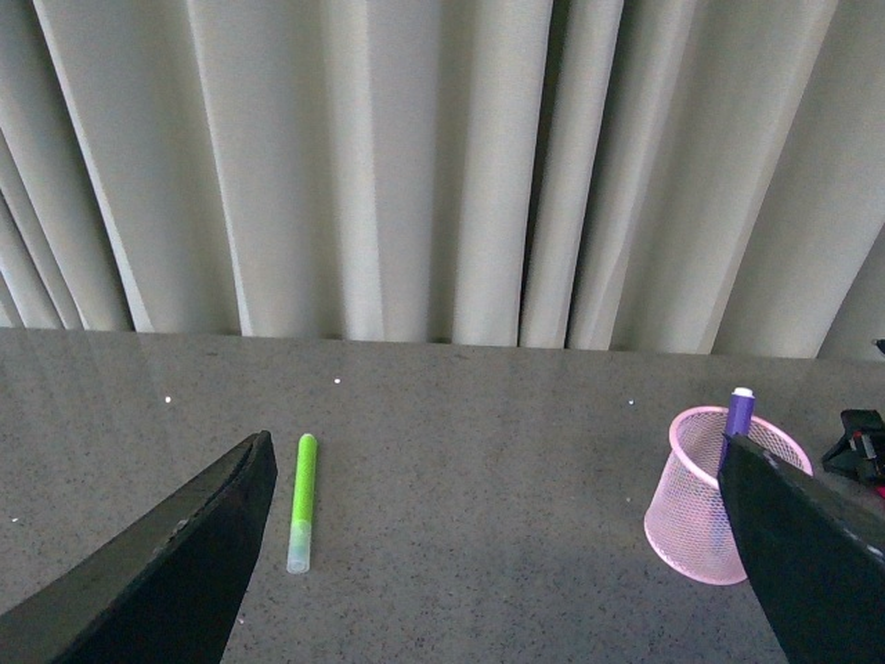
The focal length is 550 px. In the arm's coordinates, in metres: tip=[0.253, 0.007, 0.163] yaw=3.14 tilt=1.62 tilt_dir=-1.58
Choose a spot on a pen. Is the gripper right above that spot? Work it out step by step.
Pen: at (737, 415)
Spot straight below the gripper: below the image
Gap right in the image ≈ 0.210 m
Gap up in the image ≈ 0.244 m
Image right, in the arm's axes = (cos(yaw), sin(yaw)) = (cos(3.14), sin(3.14)) = (-1.000, 0.002)
Image up, in the arm's axes = (-sin(yaw), cos(yaw)) = (-0.002, -1.000)
Move = gap right · image right + gap up · image up = 0.210 · (-1.000, 0.002) + 0.244 · (-0.002, -1.000) = (-0.210, -0.244) m
Goal = tip + move = (0.253, 0.007) + (-0.210, -0.244) = (0.043, -0.237) m
Distance to move = √((-0.210)² + (-0.244)²) = 0.322 m
Lined up (within 0.02 m)? 0.322 ≥ 0.02, so no
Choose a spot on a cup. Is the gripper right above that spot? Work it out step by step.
Cup: at (694, 519)
Spot straight below the gripper: below the image
Gap right in the image ≈ 0.172 m
Gap up in the image ≈ 0.198 m
Image right, in the arm's axes = (cos(yaw), sin(yaw)) = (cos(3.14), sin(3.14)) = (-1.000, 0.002)
Image up, in the arm's axes = (-sin(yaw), cos(yaw)) = (-0.002, -1.000)
Move = gap right · image right + gap up · image up = 0.172 · (-1.000, 0.002) + 0.198 · (-0.002, -1.000) = (-0.172, -0.198) m
Goal = tip + move = (0.253, 0.007) + (-0.172, -0.198) = (0.081, -0.191) m
Distance to move = √((-0.172)² + (-0.198)²) = 0.262 m
Lined up (within 0.02 m)? 0.262 ≥ 0.02, so no
